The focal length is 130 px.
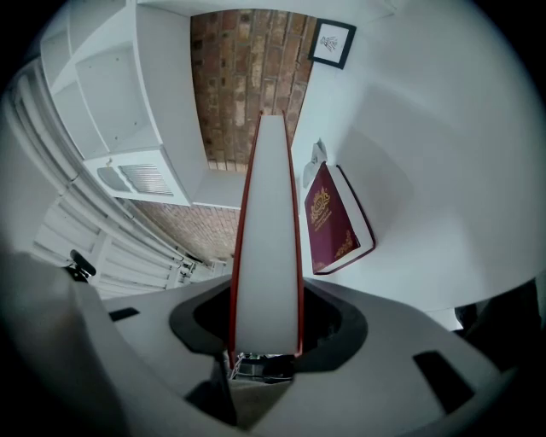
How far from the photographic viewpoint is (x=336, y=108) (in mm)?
285

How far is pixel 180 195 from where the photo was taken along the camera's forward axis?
46.6cm

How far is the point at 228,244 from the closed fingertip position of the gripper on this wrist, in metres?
1.91

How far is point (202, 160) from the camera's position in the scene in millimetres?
564

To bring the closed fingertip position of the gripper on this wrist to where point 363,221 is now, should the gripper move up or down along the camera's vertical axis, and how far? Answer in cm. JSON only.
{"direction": "up", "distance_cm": 4.0}

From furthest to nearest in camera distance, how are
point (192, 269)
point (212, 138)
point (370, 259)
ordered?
point (192, 269)
point (212, 138)
point (370, 259)

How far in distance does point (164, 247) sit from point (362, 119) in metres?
2.52

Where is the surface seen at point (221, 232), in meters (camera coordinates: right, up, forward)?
(-0.602, -0.235, 1.527)

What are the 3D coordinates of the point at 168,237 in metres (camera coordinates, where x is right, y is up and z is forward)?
(-1.747, -0.416, 1.858)

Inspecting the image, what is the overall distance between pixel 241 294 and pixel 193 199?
1.899 ft

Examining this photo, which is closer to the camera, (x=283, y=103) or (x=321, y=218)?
(x=321, y=218)

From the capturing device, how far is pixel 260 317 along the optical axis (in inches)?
2.75

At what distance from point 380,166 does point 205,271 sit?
14.070 feet

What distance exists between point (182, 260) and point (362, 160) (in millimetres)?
3027

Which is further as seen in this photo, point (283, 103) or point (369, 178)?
point (283, 103)

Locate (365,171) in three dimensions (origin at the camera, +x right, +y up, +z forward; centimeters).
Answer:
(17.2, 7.6, 19.4)

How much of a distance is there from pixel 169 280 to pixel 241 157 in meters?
3.03

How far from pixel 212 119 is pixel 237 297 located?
2.233 ft

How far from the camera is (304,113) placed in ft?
1.31

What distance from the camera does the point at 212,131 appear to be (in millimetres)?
533

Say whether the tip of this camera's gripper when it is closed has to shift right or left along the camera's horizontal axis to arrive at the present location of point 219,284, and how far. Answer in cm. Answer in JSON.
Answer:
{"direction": "left", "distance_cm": 2.9}

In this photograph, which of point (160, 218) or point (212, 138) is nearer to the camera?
point (212, 138)

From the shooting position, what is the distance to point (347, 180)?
24.7 cm

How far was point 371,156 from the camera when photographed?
178mm

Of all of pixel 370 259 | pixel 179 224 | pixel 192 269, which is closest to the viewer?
pixel 370 259

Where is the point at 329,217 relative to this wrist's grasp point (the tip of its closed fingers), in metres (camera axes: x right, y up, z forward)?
(0.121, 0.046, 0.126)

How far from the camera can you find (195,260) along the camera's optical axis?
2.99 meters
